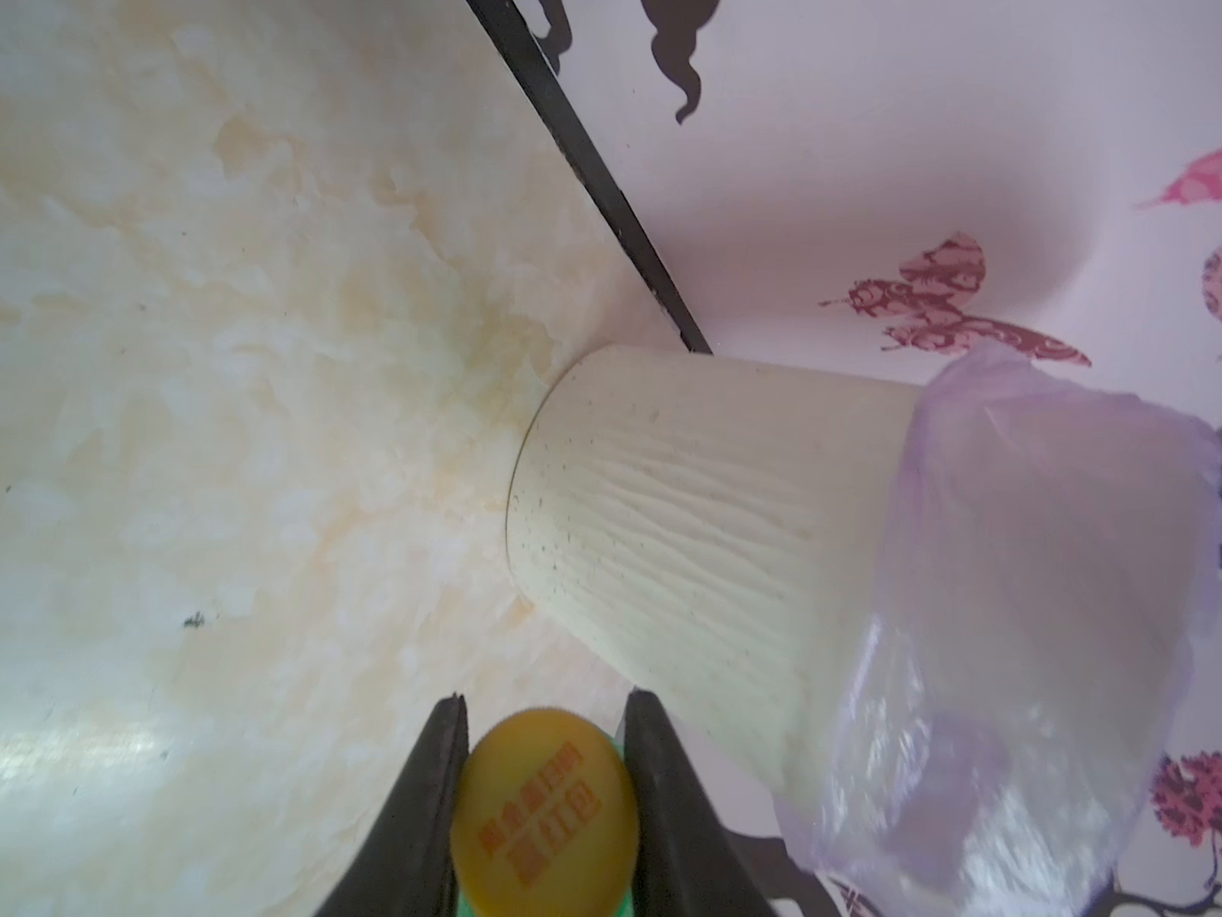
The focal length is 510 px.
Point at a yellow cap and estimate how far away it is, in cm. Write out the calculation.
Location: (543, 829)
Endpoints: (454, 813), (636, 813)
Size in the image = 636 - 454 = 182 px
Actual size ≈ 2.6 cm
Distance = focal length * actual size / size in the image = 510 * 2.6 / 182 = 7.3 cm
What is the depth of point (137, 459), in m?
0.190
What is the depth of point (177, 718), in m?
0.226
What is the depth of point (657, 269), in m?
0.462
